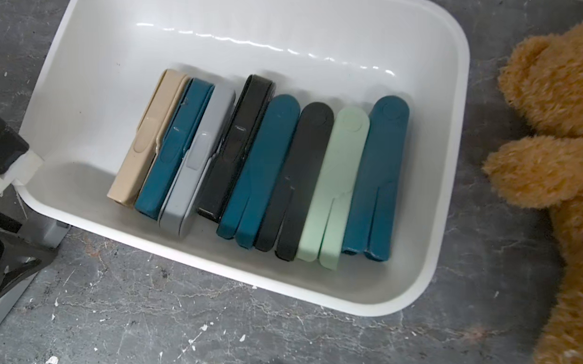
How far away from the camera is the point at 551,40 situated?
0.358 metres

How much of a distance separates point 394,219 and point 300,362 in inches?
5.82

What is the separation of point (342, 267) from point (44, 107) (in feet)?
1.003

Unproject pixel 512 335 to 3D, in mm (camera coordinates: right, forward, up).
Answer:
(183, 317, -125)

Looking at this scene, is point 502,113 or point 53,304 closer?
point 53,304

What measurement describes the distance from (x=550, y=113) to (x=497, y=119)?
42 mm

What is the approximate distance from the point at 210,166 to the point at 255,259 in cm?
9.0

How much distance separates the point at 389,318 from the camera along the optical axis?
306 millimetres

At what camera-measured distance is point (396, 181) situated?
305mm

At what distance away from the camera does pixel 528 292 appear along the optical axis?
1.078ft

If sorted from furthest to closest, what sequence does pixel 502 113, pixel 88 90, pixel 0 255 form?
pixel 502 113
pixel 88 90
pixel 0 255

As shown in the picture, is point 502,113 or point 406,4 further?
point 502,113

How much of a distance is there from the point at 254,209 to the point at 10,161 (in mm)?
192

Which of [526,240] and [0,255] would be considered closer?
[0,255]

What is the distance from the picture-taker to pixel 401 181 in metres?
0.327

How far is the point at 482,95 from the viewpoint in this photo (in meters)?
0.373

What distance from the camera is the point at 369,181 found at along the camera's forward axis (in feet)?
0.991

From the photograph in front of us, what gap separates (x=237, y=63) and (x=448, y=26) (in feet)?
0.609

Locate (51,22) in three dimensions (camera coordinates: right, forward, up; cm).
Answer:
(-28.7, 33.9, 18.0)

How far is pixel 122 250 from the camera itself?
11.25 inches

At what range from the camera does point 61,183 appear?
265mm

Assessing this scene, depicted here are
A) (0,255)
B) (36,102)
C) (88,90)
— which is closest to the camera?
(0,255)

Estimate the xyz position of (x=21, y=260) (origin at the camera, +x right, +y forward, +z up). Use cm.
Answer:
(-22.7, 22.1, -6.2)
